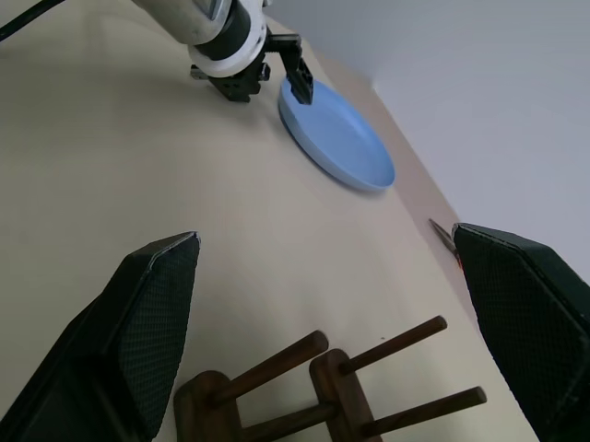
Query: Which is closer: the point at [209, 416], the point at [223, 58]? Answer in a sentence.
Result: For the point at [209, 416] versus the point at [223, 58], closer to the camera is the point at [209, 416].
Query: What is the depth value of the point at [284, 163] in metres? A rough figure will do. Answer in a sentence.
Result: Measured from the camera, the point at [284, 163] is 0.37 meters away.
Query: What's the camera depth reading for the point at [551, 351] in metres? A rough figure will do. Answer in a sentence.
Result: Along the camera's viewing axis, the point at [551, 351] is 0.06 meters out.
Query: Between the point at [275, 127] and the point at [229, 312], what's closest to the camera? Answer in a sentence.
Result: The nearer to the camera, of the point at [275, 127] and the point at [229, 312], is the point at [229, 312].
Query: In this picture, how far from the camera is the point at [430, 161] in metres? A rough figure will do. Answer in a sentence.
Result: Measured from the camera, the point at [430, 161] is 0.68 meters away.
